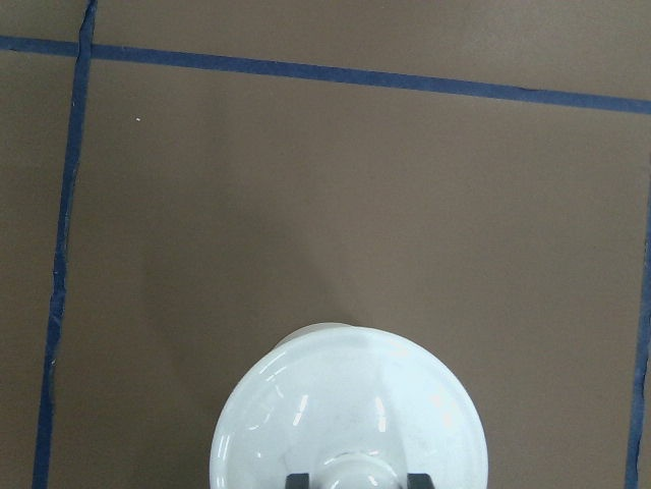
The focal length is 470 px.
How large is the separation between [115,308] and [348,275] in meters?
0.158

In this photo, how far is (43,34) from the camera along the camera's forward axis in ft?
1.039

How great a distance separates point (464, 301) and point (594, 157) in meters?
0.135

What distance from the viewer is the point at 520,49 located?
0.327m

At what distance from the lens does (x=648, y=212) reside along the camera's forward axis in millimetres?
330

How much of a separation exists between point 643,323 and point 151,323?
0.339 meters

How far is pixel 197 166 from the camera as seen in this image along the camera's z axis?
0.319 m

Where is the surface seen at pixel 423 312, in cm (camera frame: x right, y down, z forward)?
(6.7, 4.5, 32.3)

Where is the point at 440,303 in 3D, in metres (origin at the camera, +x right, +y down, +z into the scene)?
(0.079, 0.039, 0.324)

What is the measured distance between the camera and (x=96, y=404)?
12.39 inches

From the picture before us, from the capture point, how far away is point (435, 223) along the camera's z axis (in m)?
0.324

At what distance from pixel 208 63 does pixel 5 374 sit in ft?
0.814

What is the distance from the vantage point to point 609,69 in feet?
1.079

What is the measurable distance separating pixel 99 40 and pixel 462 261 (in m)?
0.288

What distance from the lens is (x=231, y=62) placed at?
1.051ft

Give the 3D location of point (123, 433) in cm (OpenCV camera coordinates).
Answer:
(-13.5, 12.5, 31.5)

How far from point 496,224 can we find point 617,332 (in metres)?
0.113

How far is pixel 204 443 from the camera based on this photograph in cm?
31.6
